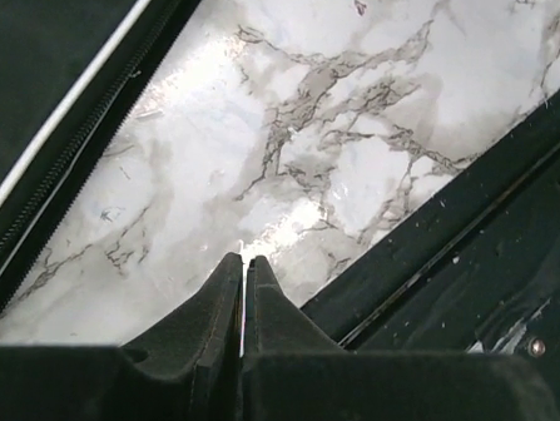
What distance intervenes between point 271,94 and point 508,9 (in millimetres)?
177

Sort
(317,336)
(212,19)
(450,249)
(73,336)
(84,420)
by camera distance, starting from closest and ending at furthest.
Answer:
(84,420)
(317,336)
(73,336)
(212,19)
(450,249)

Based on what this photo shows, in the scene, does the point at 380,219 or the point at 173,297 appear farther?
the point at 380,219

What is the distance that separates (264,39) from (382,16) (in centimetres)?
7.4

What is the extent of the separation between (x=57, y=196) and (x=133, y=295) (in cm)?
5.1

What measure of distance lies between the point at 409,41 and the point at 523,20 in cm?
9.5

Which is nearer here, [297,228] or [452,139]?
[297,228]

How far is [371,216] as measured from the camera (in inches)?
10.11

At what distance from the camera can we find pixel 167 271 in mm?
213

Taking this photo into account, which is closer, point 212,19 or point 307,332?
point 307,332

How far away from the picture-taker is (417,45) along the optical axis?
277 mm

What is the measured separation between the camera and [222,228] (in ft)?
0.735

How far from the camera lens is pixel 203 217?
0.221 meters

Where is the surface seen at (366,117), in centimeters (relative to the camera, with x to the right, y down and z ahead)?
(4.5, -4.9, 26.0)

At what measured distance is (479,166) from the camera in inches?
11.45

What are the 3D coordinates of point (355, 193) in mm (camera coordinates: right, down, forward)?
(38, -9, 254)

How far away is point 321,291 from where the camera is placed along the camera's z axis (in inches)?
9.57

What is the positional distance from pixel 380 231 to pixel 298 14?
11.9cm

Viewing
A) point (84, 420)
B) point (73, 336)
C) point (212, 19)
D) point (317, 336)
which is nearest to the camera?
point (84, 420)

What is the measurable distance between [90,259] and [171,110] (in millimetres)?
73

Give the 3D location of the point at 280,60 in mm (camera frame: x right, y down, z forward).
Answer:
(0, -74, 241)

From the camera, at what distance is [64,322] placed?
19.5 centimetres

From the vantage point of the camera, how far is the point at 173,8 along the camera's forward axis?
21.7 cm
